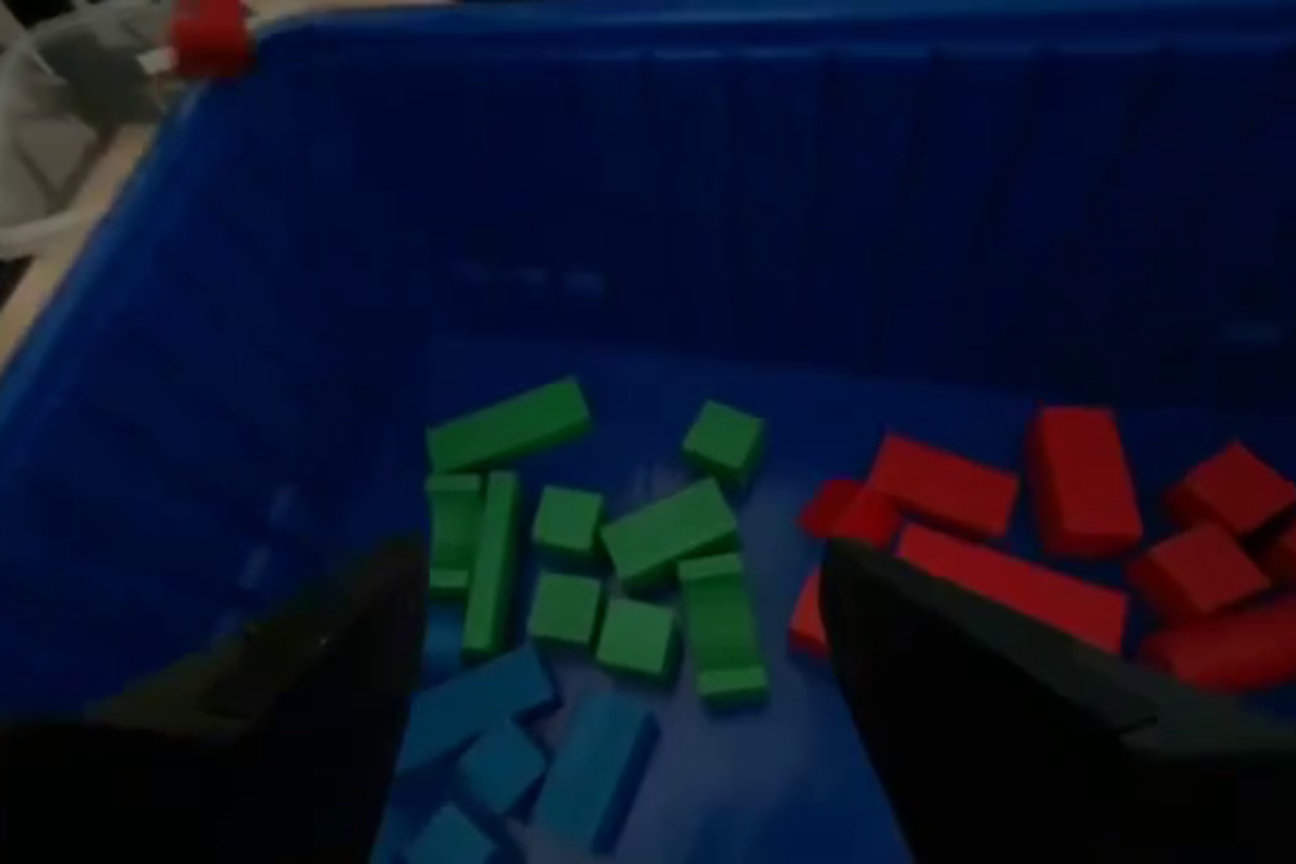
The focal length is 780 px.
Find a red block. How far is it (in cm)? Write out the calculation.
Location: (1081, 476)
Opposite edges: (1067, 409), (1096, 555)
Size in the image = √((1096 − 1067)² + (555 − 409)²) = 149 px
Actual size ≈ 6.5 cm
Depth = focal length × actual size ÷ size in the image = 780 × 6.5 ÷ 149 = 34.0 cm
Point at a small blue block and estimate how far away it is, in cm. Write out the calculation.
Location: (505, 757)
Opposite edges: (473, 796), (531, 739)
Size in the image = √((531 − 473)² + (796 − 739)²) = 81 px
Actual size ≈ 3.5 cm
Depth = focal length × actual size ÷ size in the image = 780 × 3.5 ÷ 81 = 33.7 cm
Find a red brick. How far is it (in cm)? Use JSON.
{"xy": [1194, 574], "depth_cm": 30.7}
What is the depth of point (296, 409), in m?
0.38
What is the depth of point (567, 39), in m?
0.29
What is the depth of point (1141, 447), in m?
0.36
